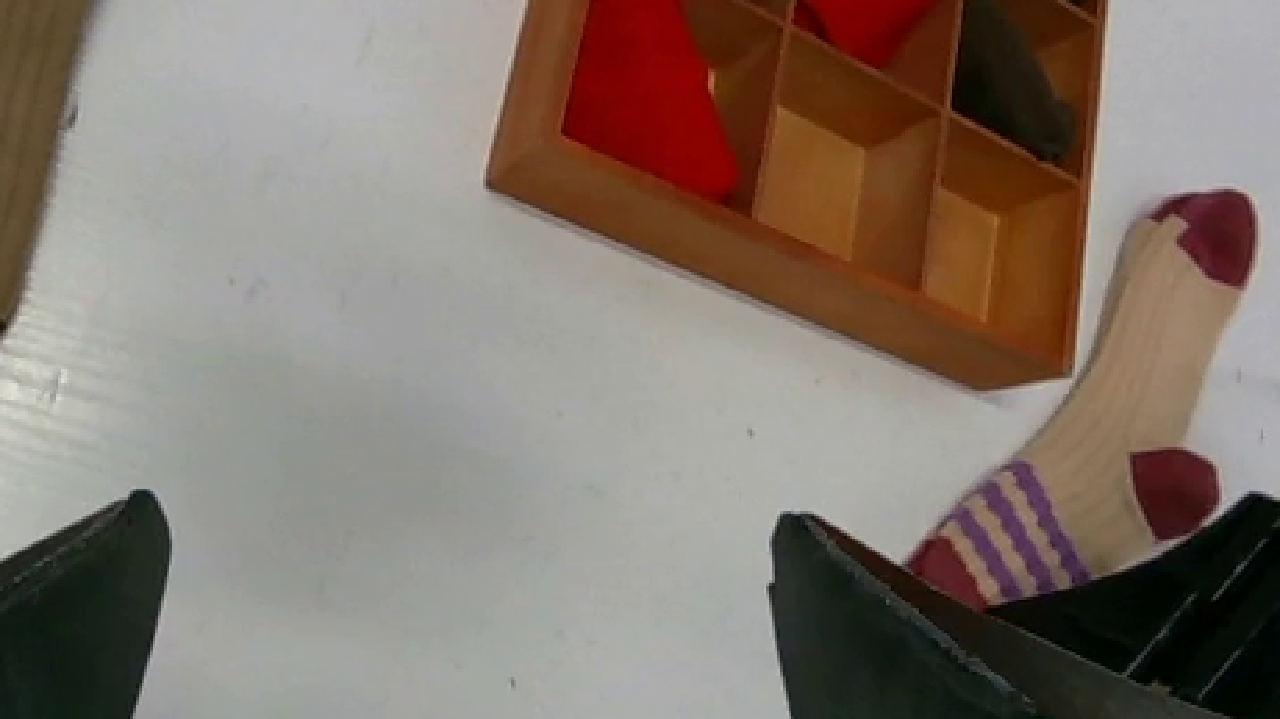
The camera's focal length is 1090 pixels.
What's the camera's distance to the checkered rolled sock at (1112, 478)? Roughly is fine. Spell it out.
fifty-three centimetres
